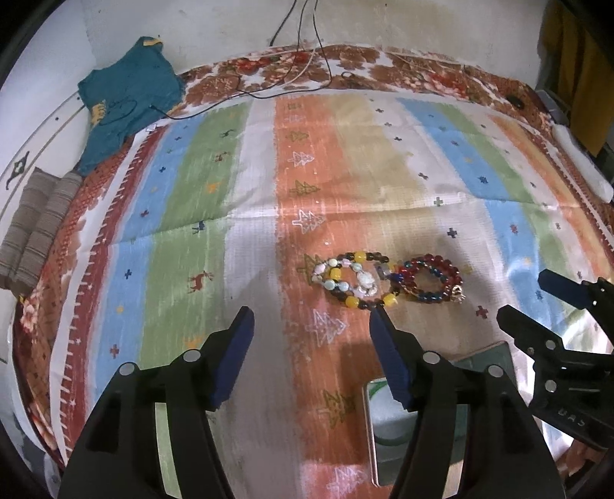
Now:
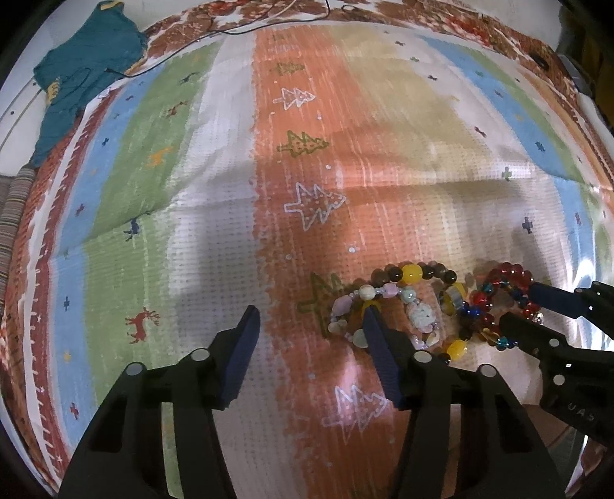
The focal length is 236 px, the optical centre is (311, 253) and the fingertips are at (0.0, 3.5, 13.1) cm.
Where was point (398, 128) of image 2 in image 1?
[362, 179]
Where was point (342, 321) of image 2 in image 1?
[319, 276]
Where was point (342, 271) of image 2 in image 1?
[321, 253]
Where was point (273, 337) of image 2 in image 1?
[281, 284]
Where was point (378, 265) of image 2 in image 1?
[341, 252]
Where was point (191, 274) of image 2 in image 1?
[238, 252]
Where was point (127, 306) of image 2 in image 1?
[190, 270]
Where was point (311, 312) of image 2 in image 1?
[303, 272]
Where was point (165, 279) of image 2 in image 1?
[221, 254]
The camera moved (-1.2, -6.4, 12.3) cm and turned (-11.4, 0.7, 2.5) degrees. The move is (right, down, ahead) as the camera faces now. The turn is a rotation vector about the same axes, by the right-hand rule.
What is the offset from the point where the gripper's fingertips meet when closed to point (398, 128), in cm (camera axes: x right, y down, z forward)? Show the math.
Match in image 1: (362, 179)
Lens distortion: too large to triangulate
Depth by eye ≈ 18.0 cm
Right of the camera ≈ 7.8 cm
Down from the camera ≈ -11.1 cm
From the fingertips = (right, down, depth) - fingertips = (7.8, -11.1, 18.0) - (0.0, 3.5, 13.1) = (7.8, -14.6, 4.9) cm
Between the fingers? no
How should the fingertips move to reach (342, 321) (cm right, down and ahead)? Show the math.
Match in image 1: (319, 276)
Lens distortion: small
With the camera's turn undone = (319, 276) rotated by (11.4, -0.7, -2.5) degrees = (316, 229)
Shift in y = 229 - 321 = -92 px
Pixels from centre = 229 - 253 = -24 px
Depth = (focal length * move down - pixels from centre * move ahead) / shift = (236 * (-6.4) - (-24) * 12.3) / (-92) = (-1510.4 - (-295.2)) / (-92) = -1215.2 / (-92) = 13.2 cm
Right of the camera ≈ 1.8 cm
Down from the camera ≈ 4.0 cm
From the fingertips = (right, down, depth) - fingertips = (1.8, 4.0, 13.2) - (0.0, 3.5, 13.1) = (1.8, 0.5, 0.1) cm
Between the fingers? yes
